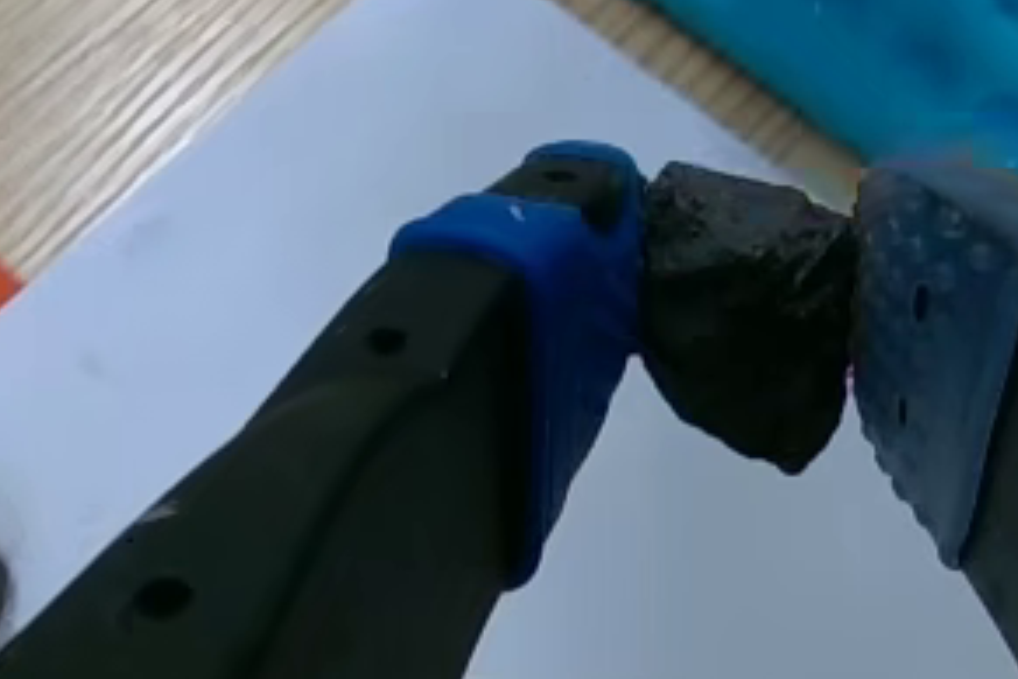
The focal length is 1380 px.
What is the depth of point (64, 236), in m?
0.26
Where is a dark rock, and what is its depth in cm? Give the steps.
Pixel: (746, 264)
Edge pixels: (732, 445), (755, 183)
Size in the image = √((755 − 732)² + (445 − 183)²) = 263 px
True size ≈ 2.8 cm
Distance from the camera = focal length × true size ÷ size in the image = 1380 × 2.8 ÷ 263 = 14.7 cm
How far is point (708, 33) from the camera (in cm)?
28.7
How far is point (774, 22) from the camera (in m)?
0.28
